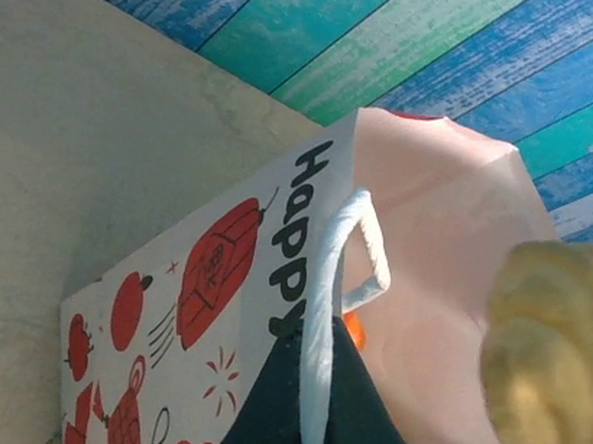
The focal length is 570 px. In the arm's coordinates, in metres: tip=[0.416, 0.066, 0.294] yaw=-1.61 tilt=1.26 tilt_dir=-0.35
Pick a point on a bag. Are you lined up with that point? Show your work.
Bag: pixel (185, 395)
Where the gripper would land, going straight down: left of the image
Offset right in the image ≈ 0.049 m
Offset up in the image ≈ 0.025 m
Image right, in the arm's axes = (cos(yaw), sin(yaw)) = (cos(-1.61), sin(-1.61)) = (-0.039, -0.999)
Image up, in the arm's axes = (-sin(yaw), cos(yaw)) = (0.999, -0.039)
Move = offset right · image right + offset up · image up = 0.049 · (-0.039, -0.999) + 0.025 · (0.999, -0.039) = (0.023, -0.050) m
Target = tip + move = (0.416, 0.066) + (0.023, -0.050) = (0.439, 0.016) m
Length of the move = √(0.023² + (-0.050)²) = 0.055 m
Lined up (within 0.02 m)? 0.055 ≥ 0.02, so no
